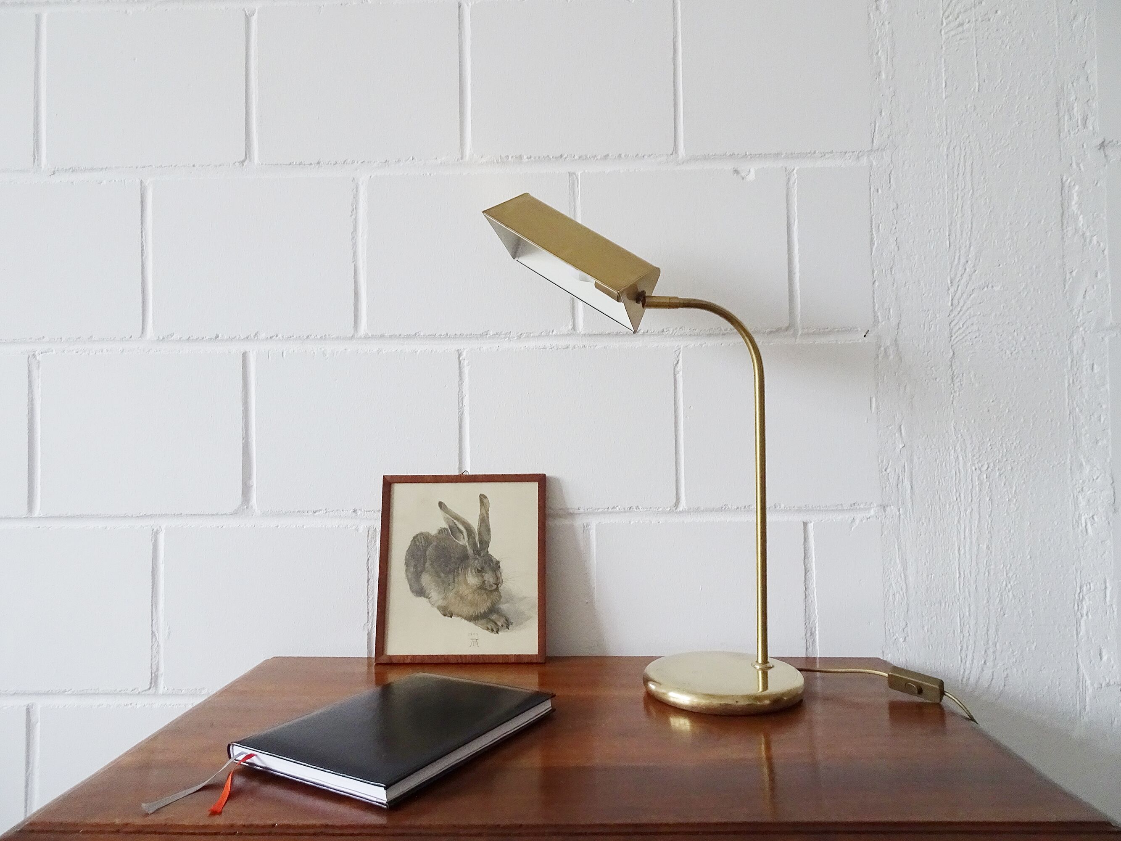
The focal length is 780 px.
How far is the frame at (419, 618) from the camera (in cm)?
91.0
